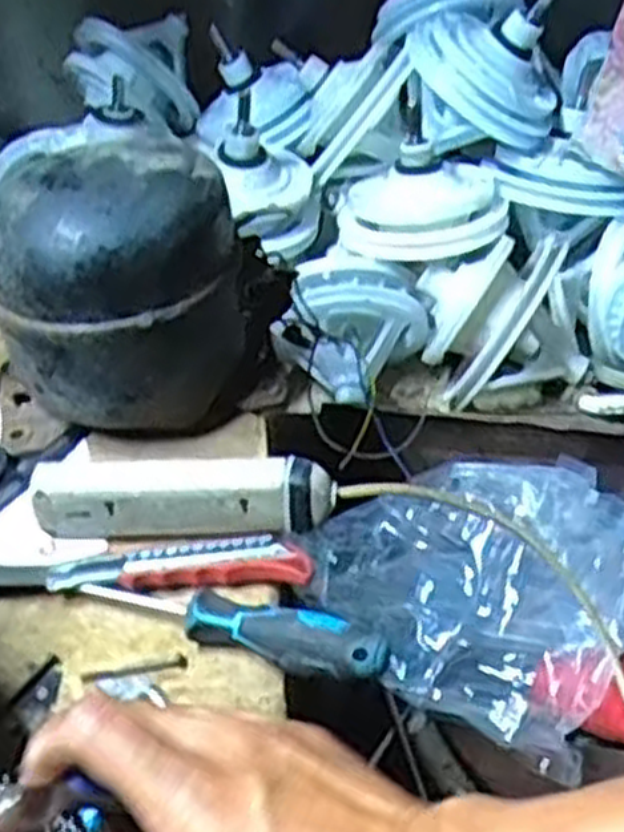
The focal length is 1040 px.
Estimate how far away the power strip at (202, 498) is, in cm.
61.8
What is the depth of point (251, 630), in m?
0.55
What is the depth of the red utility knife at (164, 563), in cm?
60.6
